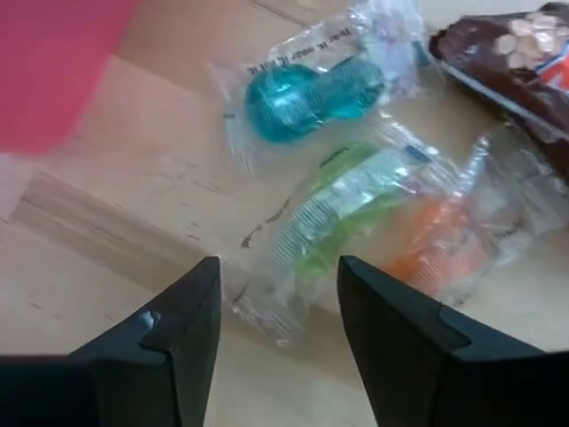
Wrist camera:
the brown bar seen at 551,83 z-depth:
4.5 inches.
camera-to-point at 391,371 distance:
3.2 inches.
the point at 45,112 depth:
4.8 inches.
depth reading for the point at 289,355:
5.0 inches.
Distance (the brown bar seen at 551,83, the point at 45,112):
6.1 inches.
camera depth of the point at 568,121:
4.5 inches.
